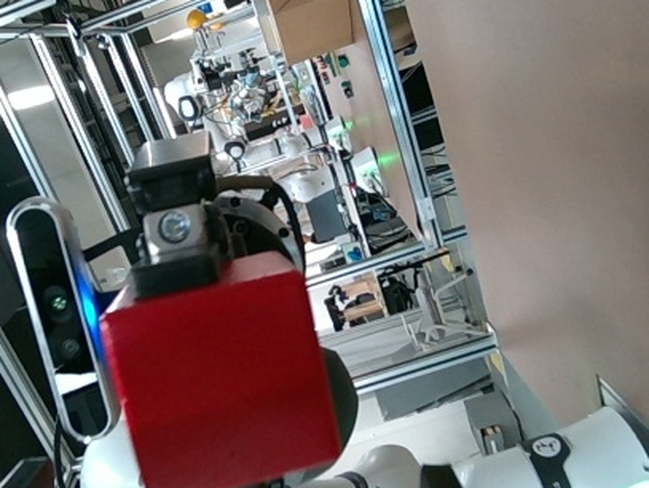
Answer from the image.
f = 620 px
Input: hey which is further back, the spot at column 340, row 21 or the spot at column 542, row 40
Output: Comparing the spot at column 542, row 40 and the spot at column 340, row 21, the more distant object is the spot at column 340, row 21.
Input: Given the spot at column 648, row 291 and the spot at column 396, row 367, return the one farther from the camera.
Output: Of the spot at column 648, row 291 and the spot at column 396, row 367, the one with the larger depth is the spot at column 396, row 367.
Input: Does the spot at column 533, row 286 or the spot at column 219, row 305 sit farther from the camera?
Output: Depth comparison of the spot at column 533, row 286 and the spot at column 219, row 305: the farther is the spot at column 533, row 286.
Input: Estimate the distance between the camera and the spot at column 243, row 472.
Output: The spot at column 243, row 472 sits 15.6 cm from the camera.
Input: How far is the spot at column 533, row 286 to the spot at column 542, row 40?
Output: The distance of the spot at column 533, row 286 from the spot at column 542, row 40 is about 48.9 cm.
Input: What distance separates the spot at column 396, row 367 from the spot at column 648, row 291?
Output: From the spot at column 396, row 367 to the spot at column 648, row 291 it is 91.5 cm.
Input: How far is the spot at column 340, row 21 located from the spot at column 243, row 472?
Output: The direct distance between the spot at column 340, row 21 and the spot at column 243, row 472 works out to 211.1 cm.
